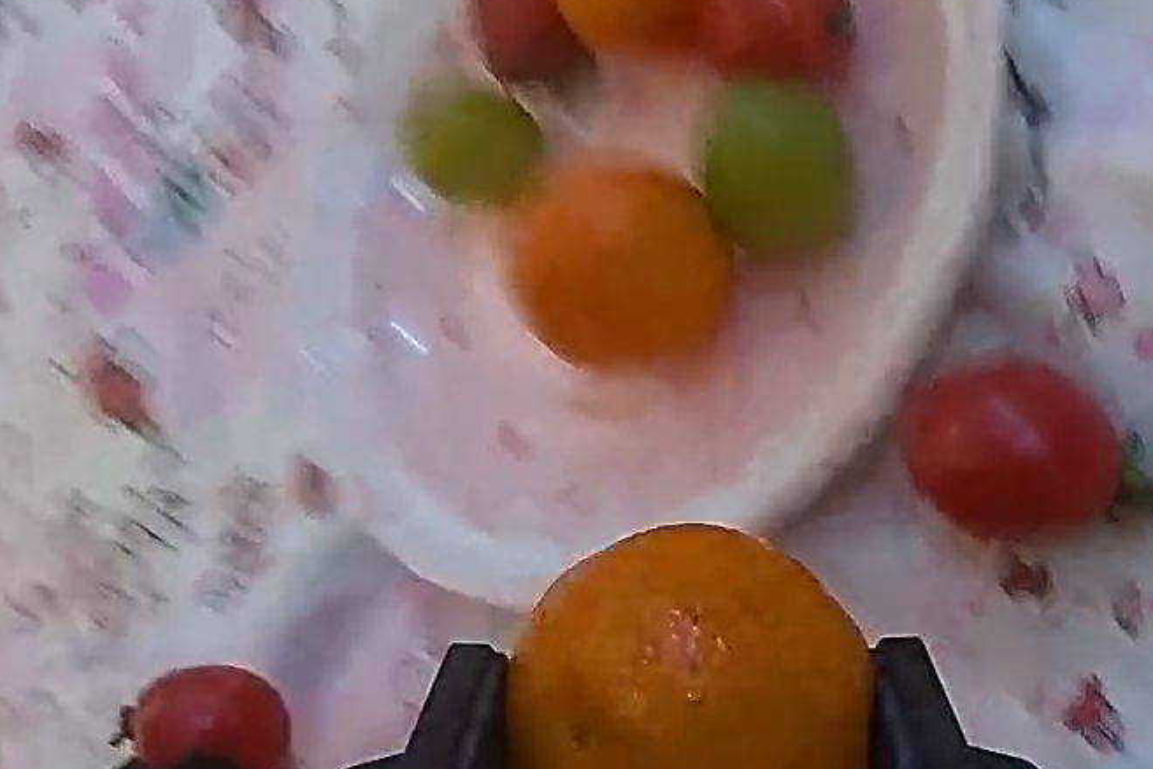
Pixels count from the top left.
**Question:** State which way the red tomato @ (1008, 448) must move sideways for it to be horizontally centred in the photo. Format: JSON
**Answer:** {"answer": "left"}

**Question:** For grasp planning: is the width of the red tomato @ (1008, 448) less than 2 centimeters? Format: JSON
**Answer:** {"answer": false}

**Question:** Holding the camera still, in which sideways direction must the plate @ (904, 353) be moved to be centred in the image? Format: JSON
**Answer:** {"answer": "left"}

